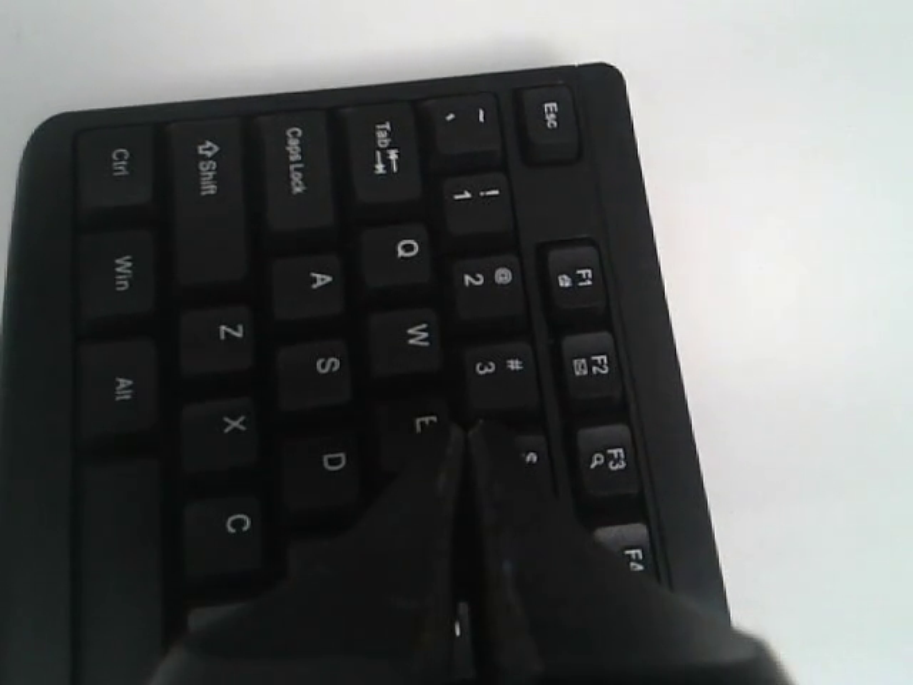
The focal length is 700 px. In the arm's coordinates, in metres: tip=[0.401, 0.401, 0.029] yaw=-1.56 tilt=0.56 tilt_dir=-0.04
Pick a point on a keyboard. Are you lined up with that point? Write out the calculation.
Keyboard: pixel (264, 291)
Going straight down, the gripper lands at: (458, 504)
Gap right in the picture: about -0.042 m
Gap up in the picture: about 0.042 m
Picture right, in the arm's axes = (cos(yaw), sin(yaw)) = (cos(-1.56), sin(-1.56)) = (0.011, -1.000)
Picture up, in the arm's axes = (-sin(yaw), cos(yaw)) = (1.000, 0.011)
Move = gap right * picture right + gap up * picture up = -0.042 * (0.011, -1.000) + 0.042 * (1.000, 0.011) = (0.042, 0.042) m
Goal = tip + move = (0.401, 0.401) + (0.042, 0.042) = (0.443, 0.443) m
Distance to move = sqrt(0.042^2 + 0.042^2) = 0.059 m
Lined up (within 0.02 m)? 0.059 >= 0.02, so no
